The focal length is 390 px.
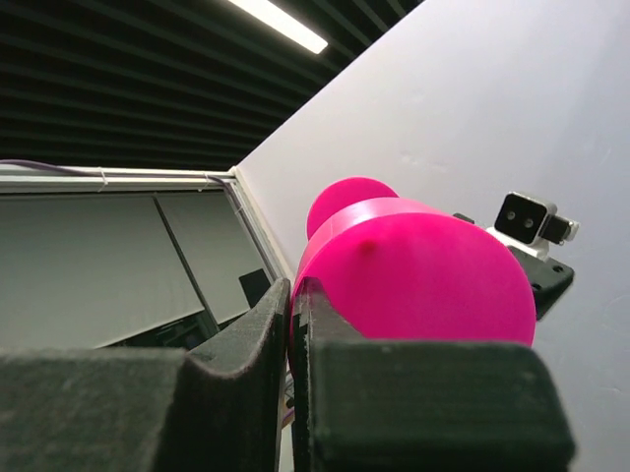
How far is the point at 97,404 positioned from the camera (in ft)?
0.100

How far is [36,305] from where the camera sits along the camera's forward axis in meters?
2.391

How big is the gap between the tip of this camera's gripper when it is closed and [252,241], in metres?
0.780

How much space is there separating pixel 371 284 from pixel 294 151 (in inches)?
29.68

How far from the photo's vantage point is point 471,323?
14.9 centimetres

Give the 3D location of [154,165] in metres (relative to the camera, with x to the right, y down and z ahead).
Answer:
(-1.273, -0.583, 3.036)

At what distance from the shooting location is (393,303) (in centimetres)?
15.5

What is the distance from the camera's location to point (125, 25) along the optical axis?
1.846m

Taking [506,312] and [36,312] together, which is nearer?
[506,312]

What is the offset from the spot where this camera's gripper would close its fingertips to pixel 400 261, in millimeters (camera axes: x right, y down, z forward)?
(41, -8, 0)

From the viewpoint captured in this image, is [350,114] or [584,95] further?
[350,114]

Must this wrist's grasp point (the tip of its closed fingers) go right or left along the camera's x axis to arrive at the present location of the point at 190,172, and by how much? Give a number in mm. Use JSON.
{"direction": "left", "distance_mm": 262}

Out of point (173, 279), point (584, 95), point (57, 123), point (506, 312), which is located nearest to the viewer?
point (506, 312)

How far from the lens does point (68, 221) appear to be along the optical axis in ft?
9.085

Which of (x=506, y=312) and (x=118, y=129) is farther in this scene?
(x=118, y=129)

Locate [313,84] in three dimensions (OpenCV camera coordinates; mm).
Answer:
(-18, -1242, 3081)

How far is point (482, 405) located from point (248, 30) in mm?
2521

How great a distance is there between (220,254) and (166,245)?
1.676 feet

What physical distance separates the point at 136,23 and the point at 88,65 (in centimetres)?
34.8

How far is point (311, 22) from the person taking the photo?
7.800ft

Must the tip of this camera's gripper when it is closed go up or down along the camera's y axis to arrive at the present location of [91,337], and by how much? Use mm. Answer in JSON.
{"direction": "down", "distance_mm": 625}

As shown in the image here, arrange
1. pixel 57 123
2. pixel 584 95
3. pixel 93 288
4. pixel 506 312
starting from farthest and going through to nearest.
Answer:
pixel 93 288
pixel 57 123
pixel 584 95
pixel 506 312

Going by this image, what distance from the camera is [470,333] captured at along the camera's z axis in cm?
15.0

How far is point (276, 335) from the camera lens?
0.097m

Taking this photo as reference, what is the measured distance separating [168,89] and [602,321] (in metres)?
2.498

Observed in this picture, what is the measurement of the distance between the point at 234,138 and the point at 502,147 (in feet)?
9.450

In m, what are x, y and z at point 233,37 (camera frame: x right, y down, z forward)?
(-0.464, -1.142, 2.174)
